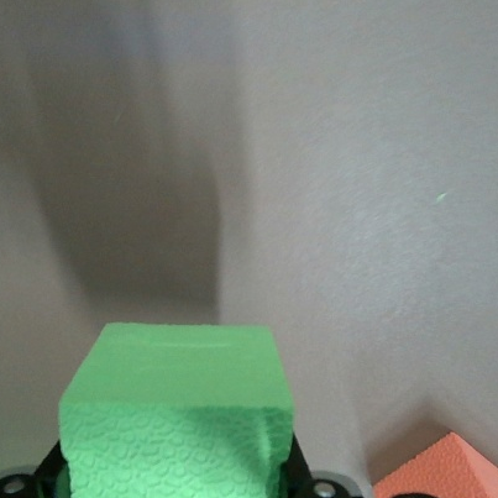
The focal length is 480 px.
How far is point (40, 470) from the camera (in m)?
0.12
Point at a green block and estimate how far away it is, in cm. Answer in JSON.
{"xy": [177, 413], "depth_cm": 11.9}
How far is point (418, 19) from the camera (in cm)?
18.5
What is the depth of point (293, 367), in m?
0.25
